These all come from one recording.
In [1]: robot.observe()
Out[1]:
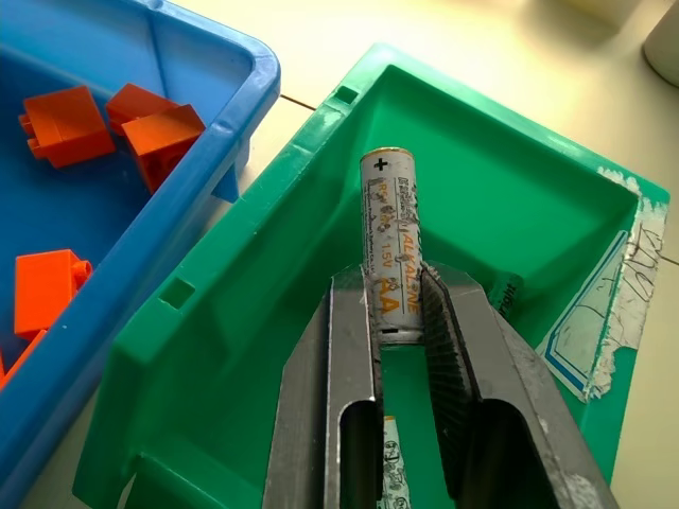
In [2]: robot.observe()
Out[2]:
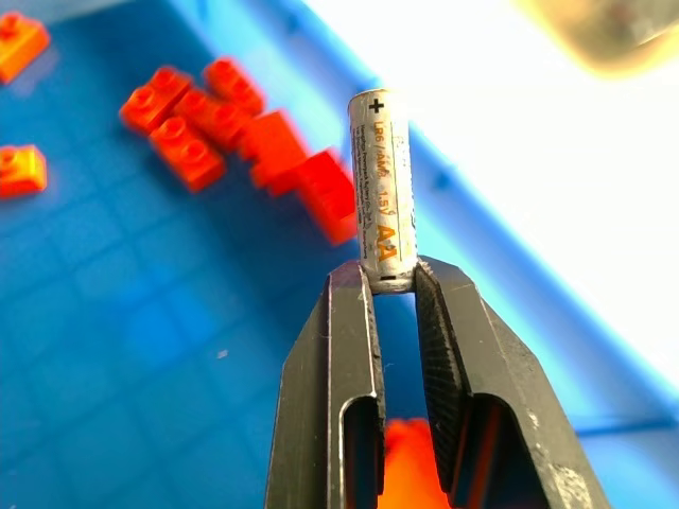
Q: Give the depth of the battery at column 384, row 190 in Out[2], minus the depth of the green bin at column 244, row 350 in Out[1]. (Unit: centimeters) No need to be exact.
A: -9
